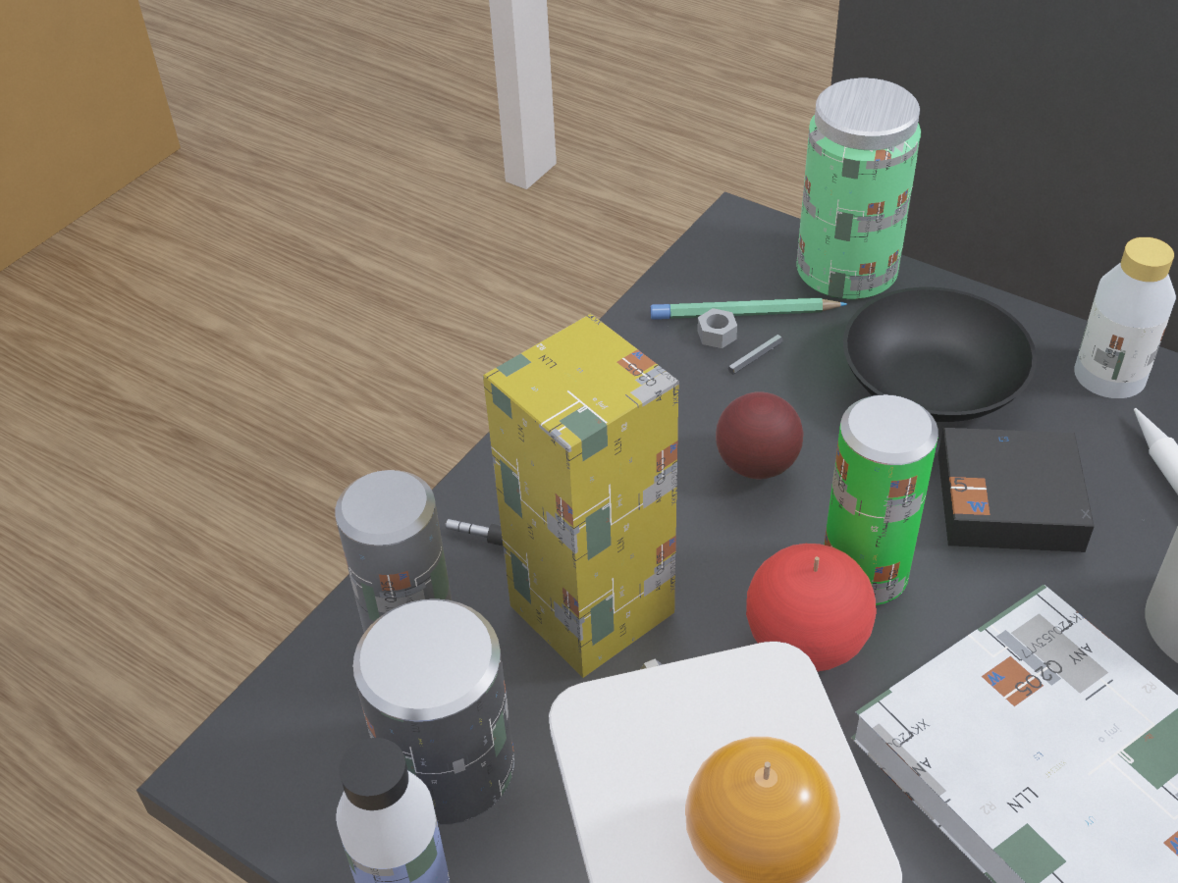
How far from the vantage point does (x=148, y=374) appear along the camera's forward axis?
2.216 metres

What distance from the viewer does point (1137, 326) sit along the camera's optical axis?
0.921m

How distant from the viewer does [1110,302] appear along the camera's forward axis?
922 millimetres

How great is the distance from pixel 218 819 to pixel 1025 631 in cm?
46.3

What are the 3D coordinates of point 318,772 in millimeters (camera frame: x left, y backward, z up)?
(151, -785, -185)

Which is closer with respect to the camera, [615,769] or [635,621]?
[615,769]

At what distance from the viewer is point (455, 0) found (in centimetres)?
300.3

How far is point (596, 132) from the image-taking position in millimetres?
2640

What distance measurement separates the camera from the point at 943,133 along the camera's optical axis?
125.1 cm

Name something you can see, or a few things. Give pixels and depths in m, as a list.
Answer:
- box (1014, 490): 0.879 m
- can (391, 543): 0.730 m

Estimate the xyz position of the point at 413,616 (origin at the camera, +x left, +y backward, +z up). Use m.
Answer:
(0.090, -0.721, -0.090)

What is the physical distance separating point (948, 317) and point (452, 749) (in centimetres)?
50.6

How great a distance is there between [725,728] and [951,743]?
151mm

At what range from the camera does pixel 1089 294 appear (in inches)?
50.00

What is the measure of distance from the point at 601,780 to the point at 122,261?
198.9 centimetres

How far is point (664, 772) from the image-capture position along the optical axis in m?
0.663

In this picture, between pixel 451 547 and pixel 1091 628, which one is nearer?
pixel 1091 628
